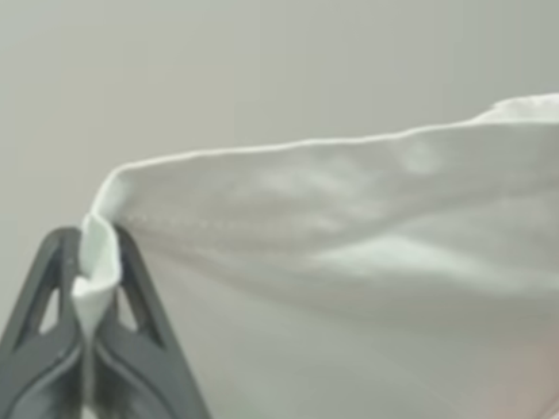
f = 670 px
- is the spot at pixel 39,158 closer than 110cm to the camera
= Yes.
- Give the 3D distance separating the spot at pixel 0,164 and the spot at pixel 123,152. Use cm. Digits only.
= 11.8
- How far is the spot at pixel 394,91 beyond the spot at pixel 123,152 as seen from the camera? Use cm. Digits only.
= 12.9
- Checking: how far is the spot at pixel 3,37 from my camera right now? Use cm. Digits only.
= 53.5
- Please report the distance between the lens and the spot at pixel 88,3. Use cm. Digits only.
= 56.5
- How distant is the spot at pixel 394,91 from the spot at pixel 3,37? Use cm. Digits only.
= 40.3
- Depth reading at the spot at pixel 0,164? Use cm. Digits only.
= 56.0
